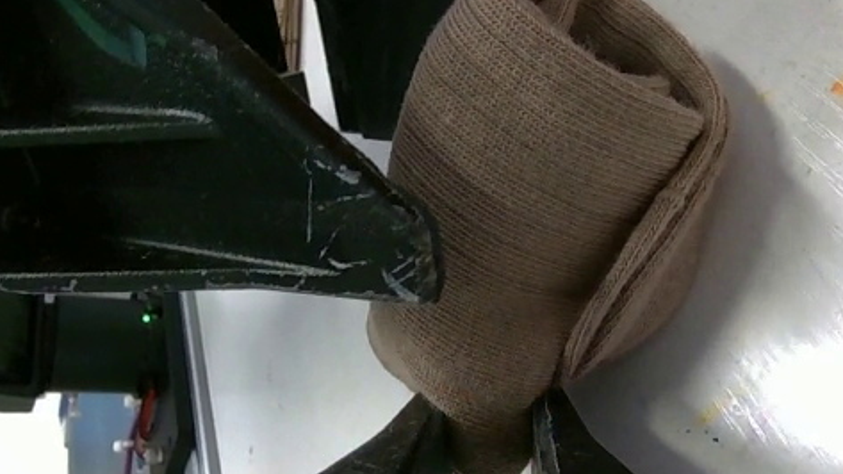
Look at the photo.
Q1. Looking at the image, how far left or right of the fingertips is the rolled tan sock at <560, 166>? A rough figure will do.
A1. right: 1 centimeter

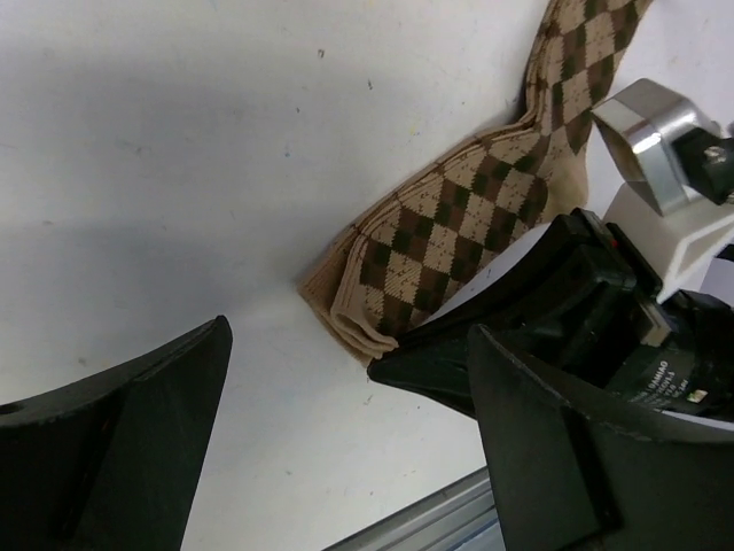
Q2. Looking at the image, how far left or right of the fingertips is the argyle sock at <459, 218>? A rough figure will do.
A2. right: 5 centimeters

